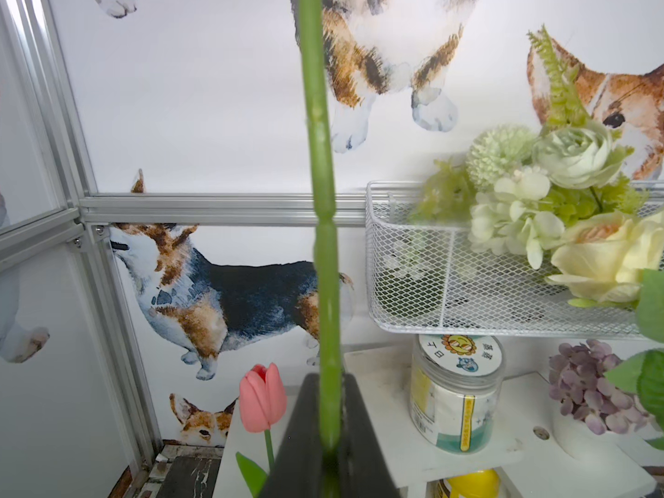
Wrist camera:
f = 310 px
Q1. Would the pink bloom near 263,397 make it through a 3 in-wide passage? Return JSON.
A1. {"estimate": true}

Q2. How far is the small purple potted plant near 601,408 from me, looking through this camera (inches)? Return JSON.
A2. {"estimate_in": 12.5}

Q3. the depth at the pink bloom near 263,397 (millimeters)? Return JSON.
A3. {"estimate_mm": 237}

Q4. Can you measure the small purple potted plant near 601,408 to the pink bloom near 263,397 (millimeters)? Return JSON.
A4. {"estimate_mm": 343}

